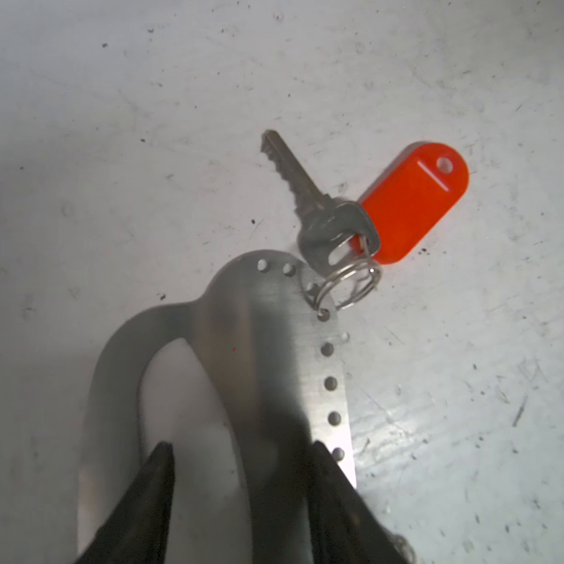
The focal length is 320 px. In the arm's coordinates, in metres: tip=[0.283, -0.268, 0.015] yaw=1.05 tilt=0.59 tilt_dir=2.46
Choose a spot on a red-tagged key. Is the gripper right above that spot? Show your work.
Red-tagged key: pixel (419, 191)
Going straight down, the gripper lands at: (232, 448)
Offset right in the picture ≈ 0.066 m
Offset up in the picture ≈ 0.079 m
Picture right, in the arm's axes = (cos(yaw), sin(yaw)) = (cos(1.05), sin(1.05)) = (0.498, 0.867)
Picture up, in the arm's axes = (-sin(yaw), cos(yaw)) = (-0.867, 0.498)
Move = offset right × picture right + offset up × picture up = 0.066 × (0.498, 0.867) + 0.079 × (-0.867, 0.498) = (-0.036, 0.097) m
Goal = tip + move = (0.283, -0.268) + (-0.036, 0.097) = (0.247, -0.171) m
Distance to move = √((-0.036)² + 0.097²) = 0.103 m
Lined up (within 0.02 m)? 0.103 ≥ 0.02, so no
